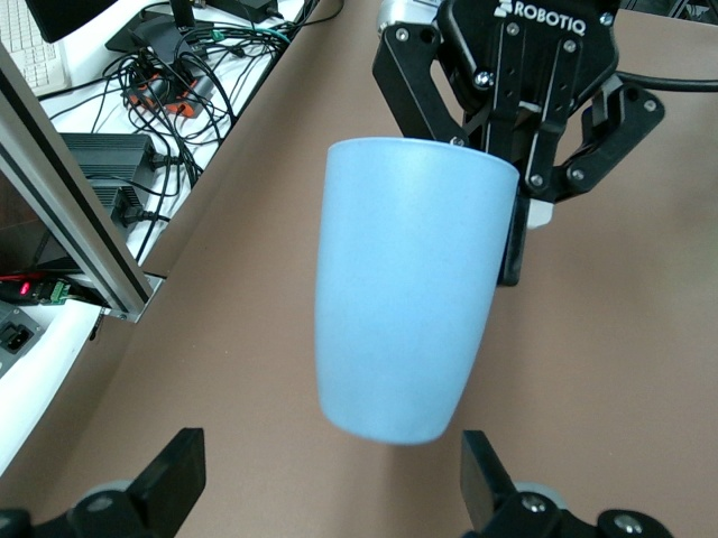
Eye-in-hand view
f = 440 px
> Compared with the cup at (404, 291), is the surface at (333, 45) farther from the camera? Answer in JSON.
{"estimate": true}
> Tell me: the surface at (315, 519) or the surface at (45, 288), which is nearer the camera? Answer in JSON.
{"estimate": "surface at (315, 519)"}
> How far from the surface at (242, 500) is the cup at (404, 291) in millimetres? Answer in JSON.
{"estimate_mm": 396}
